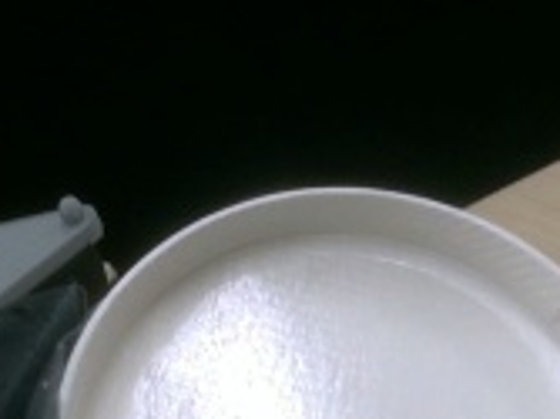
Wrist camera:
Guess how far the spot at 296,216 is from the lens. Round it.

~9 cm

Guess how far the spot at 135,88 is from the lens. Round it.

~85 cm

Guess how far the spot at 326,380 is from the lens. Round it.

~8 cm

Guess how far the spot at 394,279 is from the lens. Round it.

~9 cm

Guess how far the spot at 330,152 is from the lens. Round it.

~92 cm

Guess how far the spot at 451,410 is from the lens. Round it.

~8 cm

